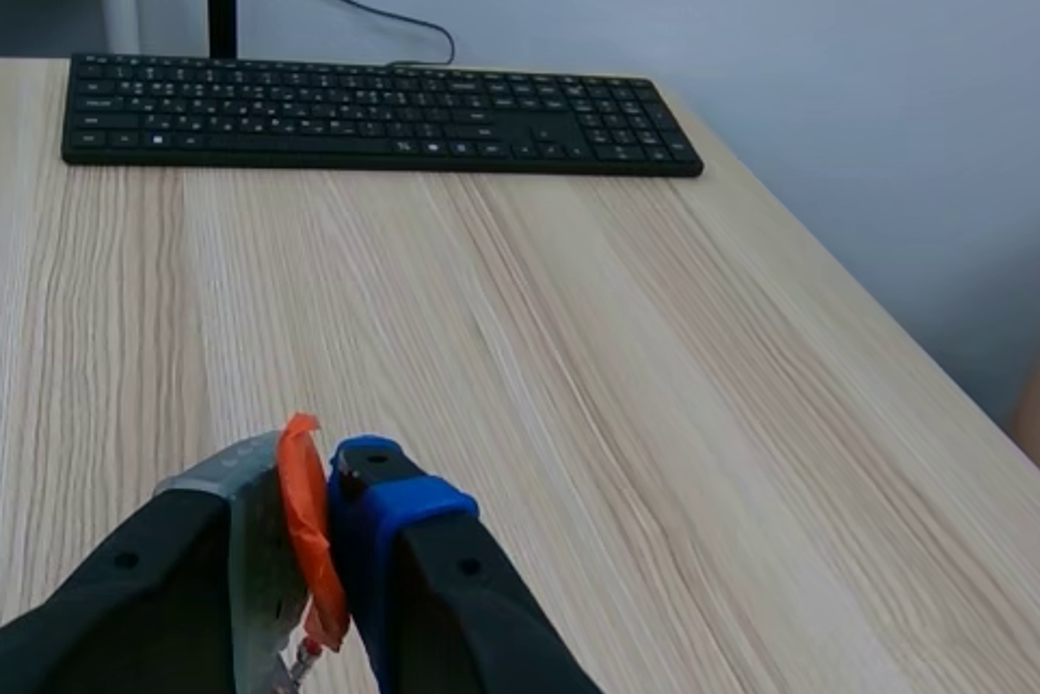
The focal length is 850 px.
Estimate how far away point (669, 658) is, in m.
0.314
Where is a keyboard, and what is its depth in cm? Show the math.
Position in the image: (139, 109)
Opposite edges: (66, 108), (679, 127)
Apparent size = √((679 − 66)² + (127 − 108)²) = 613 px
Actual size ≈ 40.6 cm
Distance from the camera = focal length × actual size ÷ apparent size = 850 × 40.6 ÷ 613 = 56.3 cm
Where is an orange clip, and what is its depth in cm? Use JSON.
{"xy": [297, 459], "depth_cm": 11.7}
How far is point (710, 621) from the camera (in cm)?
32.8
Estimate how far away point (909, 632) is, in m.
0.335
